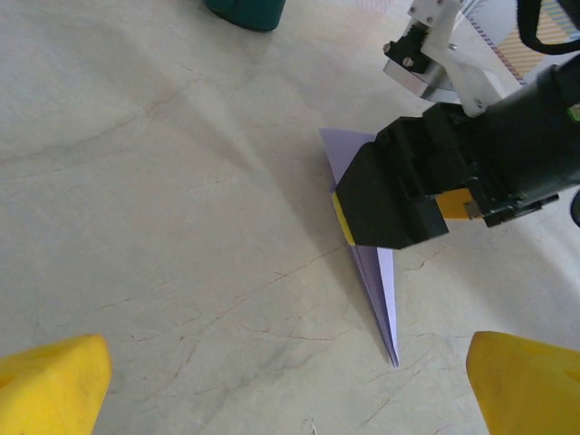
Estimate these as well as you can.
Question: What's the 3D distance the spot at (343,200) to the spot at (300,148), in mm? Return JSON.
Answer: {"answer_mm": 106}

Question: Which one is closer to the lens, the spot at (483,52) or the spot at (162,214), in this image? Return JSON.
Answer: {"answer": "spot at (162,214)"}

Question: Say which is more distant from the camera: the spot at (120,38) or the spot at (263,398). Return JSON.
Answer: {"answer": "spot at (120,38)"}

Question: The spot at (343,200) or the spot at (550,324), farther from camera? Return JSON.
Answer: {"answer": "spot at (550,324)"}

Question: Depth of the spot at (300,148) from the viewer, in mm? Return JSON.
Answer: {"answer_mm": 304}

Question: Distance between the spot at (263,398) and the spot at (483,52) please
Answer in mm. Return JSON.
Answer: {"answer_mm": 684}

